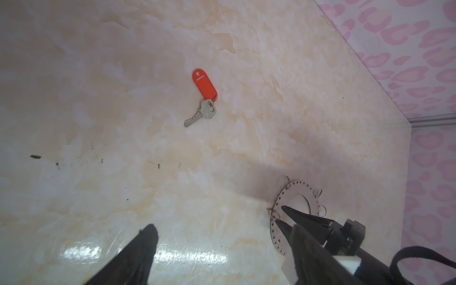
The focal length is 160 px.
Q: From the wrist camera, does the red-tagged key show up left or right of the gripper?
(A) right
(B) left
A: (B) left
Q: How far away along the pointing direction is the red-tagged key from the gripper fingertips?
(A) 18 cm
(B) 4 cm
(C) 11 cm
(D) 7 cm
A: (A) 18 cm
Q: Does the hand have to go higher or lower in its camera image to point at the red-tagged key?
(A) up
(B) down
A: (A) up
